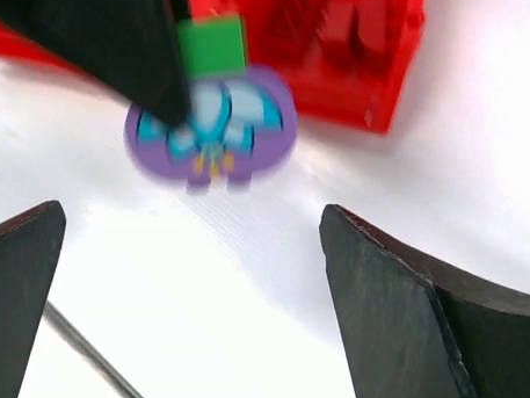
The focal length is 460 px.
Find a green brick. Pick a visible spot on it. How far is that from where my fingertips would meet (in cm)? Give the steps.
Where the fingertips would meet: at (190, 213), depth ≈ 14.9 cm
Green brick: at (211, 43), depth ≈ 15.5 cm
Forward = object depth − fingertip depth = 15.5 − 14.9 = 0.6 cm
Right of the fingertips ≈ 0.7 cm
Down from the fingertips ≈ -5.7 cm
Distance = √(forward² + right² + down²) = √(0.6² + 0.7² + (-5.7)²) = 5.8 cm
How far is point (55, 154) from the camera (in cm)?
39.8
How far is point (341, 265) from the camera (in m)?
0.12
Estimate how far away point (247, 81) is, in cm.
15.8
